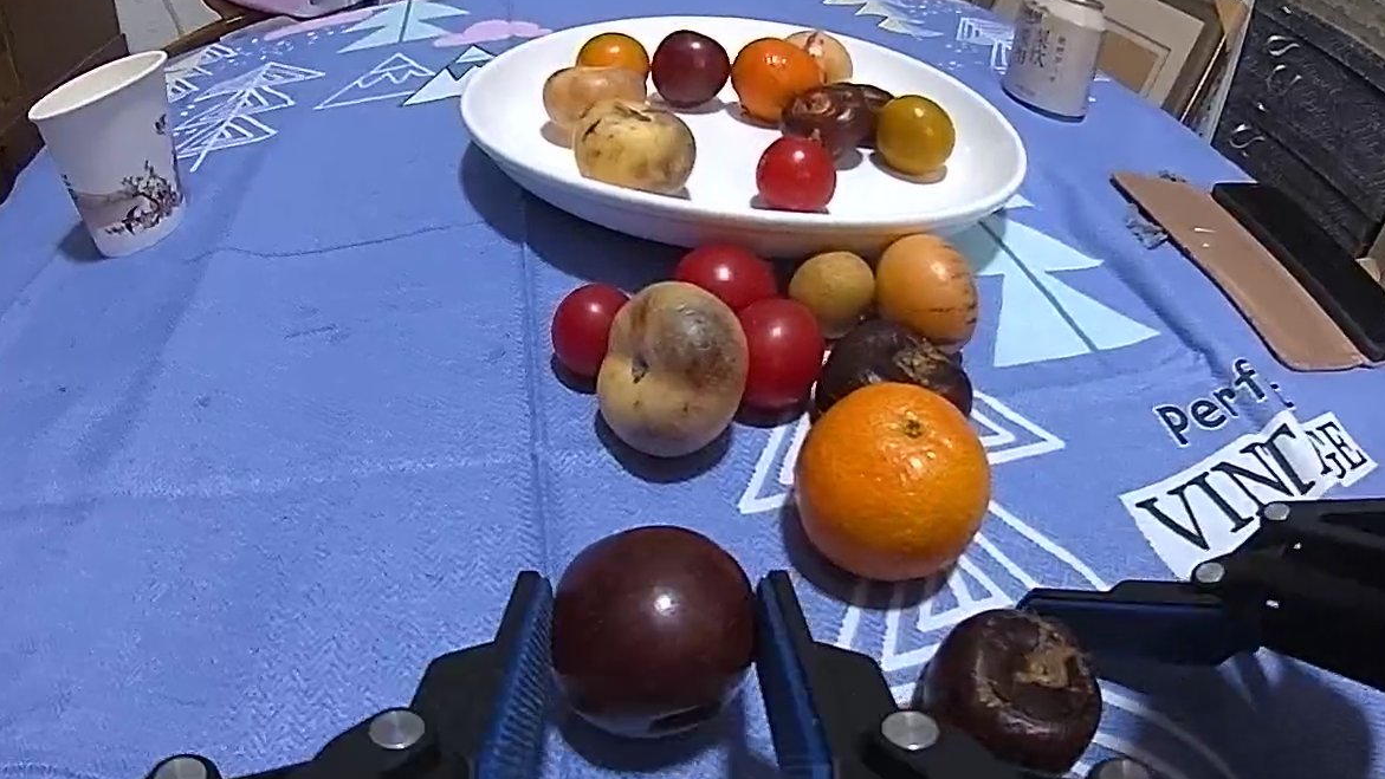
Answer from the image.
Question: depth from camera for the white can near (x=1059, y=27)
Measure in inches.
Answer: 14.8 inches

Question: Which of these two is further from the camera: the dark red fruit near (x=651, y=625), the tan fruit near (x=671, y=380)?
Answer: the tan fruit

Question: For my lab report, what is the width of the tan fruit near (x=671, y=380)? Measure in inches.
Answer: 1.5 inches

Question: How far would I have to move to get from the tan fruit near (x=671, y=380) to the white can near (x=1059, y=27) in a straight line? Measure in inches.
Answer: 16.4 inches

